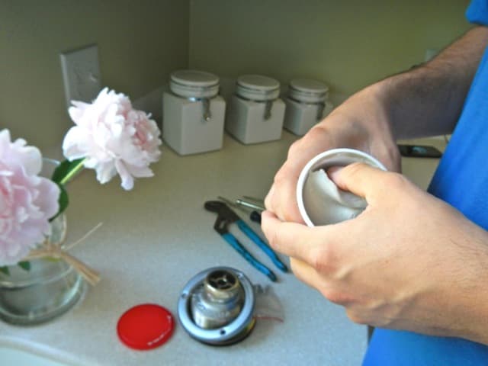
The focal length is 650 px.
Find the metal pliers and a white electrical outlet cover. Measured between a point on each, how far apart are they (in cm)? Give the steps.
Metal pliers: pixel (235, 243), depth ≈ 108.9 cm
White electrical outlet cover: pixel (81, 74), depth ≈ 119.0 cm
Gap across the image ≈ 41.5 cm
Depth gap = 119.0 − 108.9 = 10.1 cm
Straight-line distance = √(gap across the image² + depth gap²) = √(41.5² + 10.1²) = 42.7 cm
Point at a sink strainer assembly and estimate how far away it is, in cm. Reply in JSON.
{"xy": [217, 306], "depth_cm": 92.5}
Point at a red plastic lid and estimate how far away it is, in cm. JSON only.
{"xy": [146, 326], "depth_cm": 92.1}
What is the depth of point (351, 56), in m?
1.547
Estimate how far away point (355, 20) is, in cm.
149.3
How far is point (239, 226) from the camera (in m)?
1.137
